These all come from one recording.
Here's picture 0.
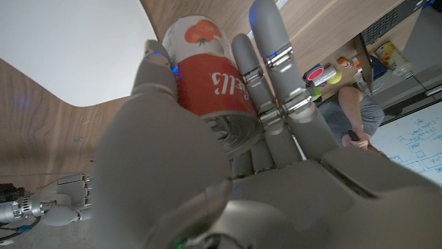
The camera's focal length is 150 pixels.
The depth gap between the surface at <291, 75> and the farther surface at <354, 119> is 78.2 cm.
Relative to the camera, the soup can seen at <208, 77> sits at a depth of 9.3 cm.
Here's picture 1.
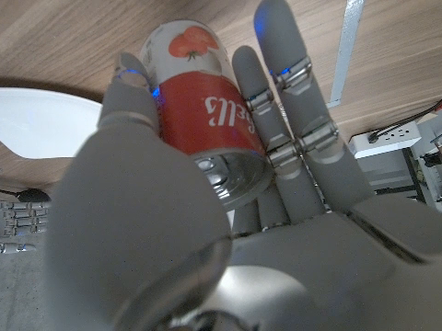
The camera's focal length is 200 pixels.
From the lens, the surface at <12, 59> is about 23.7 cm away.
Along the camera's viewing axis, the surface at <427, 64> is 34.1 cm out.
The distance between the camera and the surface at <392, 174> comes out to 190.9 cm.
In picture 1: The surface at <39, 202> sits 59.6 cm from the camera.
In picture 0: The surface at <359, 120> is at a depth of 84.7 cm.
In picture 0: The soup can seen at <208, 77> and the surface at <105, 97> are 33.1 cm apart.
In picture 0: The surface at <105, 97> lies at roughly 32.2 cm from the camera.
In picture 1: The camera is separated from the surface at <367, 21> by 25.5 cm.
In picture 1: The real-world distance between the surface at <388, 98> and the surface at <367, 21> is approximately 22.9 cm.
